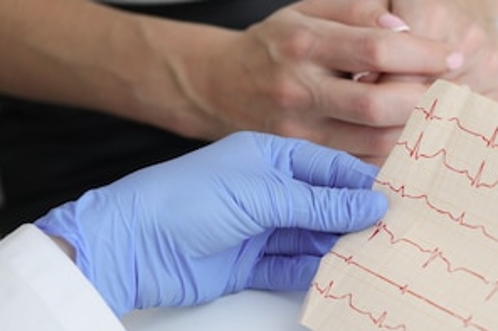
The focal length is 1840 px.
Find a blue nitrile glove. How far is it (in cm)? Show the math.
Pixel: (216, 220)
Opposite edges: (44, 231), (384, 197)
Apparent size = √((384 - 44)² + (231 - 197)²) = 342 px
Actual size ≈ 16.1 cm
Depth = focal length · actual size / apparent size = 1840 · 16.1 / 342 = 86.6 cm
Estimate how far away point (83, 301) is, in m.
0.84
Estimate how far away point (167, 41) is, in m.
1.05
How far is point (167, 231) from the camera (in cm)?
86.7
